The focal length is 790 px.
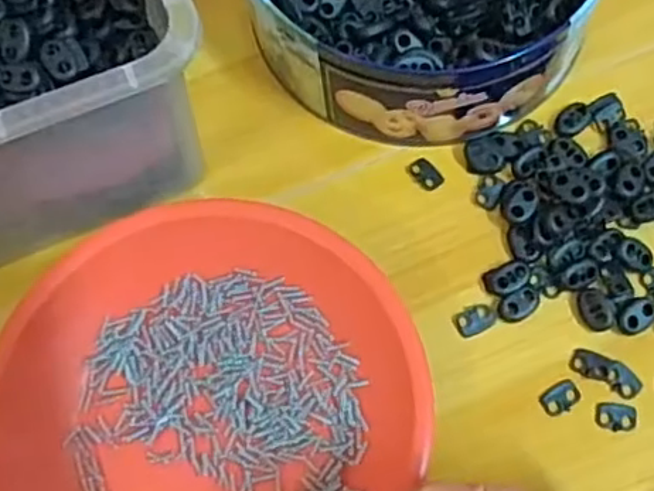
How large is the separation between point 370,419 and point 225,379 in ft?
0.230

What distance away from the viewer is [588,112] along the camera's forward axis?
0.403 meters

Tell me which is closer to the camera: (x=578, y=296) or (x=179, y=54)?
(x=179, y=54)

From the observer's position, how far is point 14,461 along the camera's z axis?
1.178ft

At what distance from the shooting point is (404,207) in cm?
40.0

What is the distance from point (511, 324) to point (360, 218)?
9.2 cm

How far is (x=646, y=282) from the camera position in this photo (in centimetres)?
37.7

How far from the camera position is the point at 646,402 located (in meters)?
0.360

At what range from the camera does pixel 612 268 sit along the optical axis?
0.377 m

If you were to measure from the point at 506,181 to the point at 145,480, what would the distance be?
0.225m

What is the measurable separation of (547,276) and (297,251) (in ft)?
0.402

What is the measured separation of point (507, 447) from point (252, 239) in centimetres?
15.6

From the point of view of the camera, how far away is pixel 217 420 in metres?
0.370

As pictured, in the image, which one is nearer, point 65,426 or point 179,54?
point 179,54

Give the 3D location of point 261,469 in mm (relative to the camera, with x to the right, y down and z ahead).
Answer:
(-29, 101, 363)

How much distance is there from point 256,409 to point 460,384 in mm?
96

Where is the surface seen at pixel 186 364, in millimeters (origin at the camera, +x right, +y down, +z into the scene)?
(-65, 56, 378)

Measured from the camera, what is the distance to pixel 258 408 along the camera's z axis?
37.0cm

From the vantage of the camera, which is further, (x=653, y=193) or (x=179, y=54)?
(x=653, y=193)

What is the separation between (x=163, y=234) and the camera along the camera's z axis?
391 millimetres

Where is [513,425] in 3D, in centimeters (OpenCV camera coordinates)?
(8.8, 8.4, 36.4)
